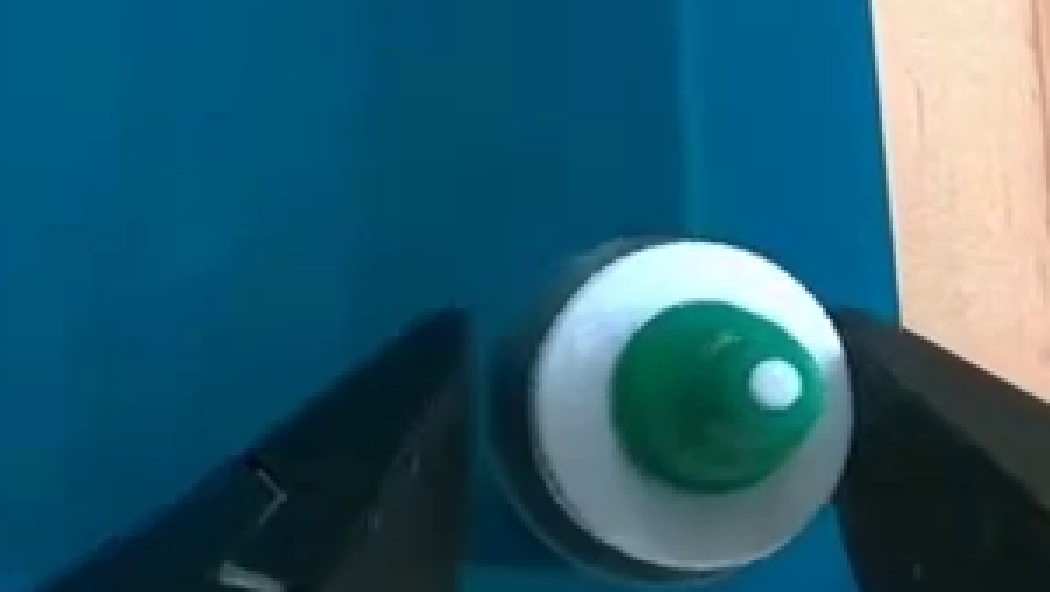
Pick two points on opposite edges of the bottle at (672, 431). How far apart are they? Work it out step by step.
Real size ≈ 2.7 cm
Edge pixels: (672, 239), (672, 583)
Apparent size = 583 - 239 = 344 px
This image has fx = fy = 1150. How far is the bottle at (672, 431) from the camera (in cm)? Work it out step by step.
Distance from the camera = focal length * real size / apparent size = 1150 * 2.7 / 344 = 9.0 cm
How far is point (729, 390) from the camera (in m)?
0.085
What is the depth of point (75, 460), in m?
0.179
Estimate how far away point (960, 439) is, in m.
0.079
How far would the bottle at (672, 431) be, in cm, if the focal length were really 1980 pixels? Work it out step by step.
Distance from the camera = focal length * real size / apparent size = 1980 * 2.7 / 344 = 15.5 cm
